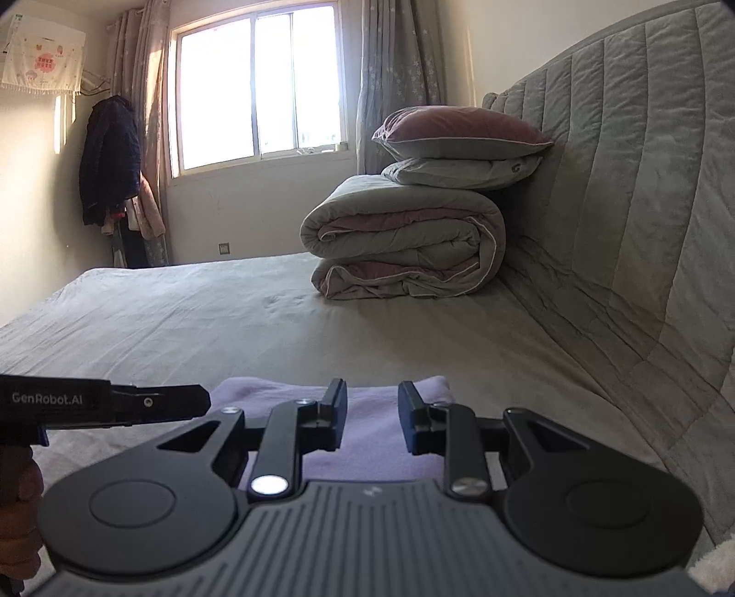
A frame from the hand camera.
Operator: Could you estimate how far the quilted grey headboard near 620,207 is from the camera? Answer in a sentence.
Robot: The camera sees the quilted grey headboard near 620,207 at a depth of 46.7 cm.
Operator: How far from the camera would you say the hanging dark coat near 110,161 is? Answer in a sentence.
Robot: The hanging dark coat near 110,161 lies at roughly 170.9 cm from the camera.
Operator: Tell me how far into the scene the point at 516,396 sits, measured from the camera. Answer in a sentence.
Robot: Looking through the camera, the point at 516,396 is about 35.6 cm away.
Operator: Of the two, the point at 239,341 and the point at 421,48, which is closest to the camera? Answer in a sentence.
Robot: The nearer to the camera, of the point at 239,341 and the point at 421,48, is the point at 239,341.
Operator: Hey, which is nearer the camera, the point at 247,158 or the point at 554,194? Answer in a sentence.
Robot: In this photo, of the point at 247,158 and the point at 554,194, the one closer to the camera is the point at 554,194.
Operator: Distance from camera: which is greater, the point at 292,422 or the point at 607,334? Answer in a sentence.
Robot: Depth comparison of the point at 292,422 and the point at 607,334: the farther is the point at 607,334.
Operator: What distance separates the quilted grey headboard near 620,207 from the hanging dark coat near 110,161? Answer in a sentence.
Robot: Going straight from the quilted grey headboard near 620,207 to the hanging dark coat near 110,161 covers 269.6 cm.
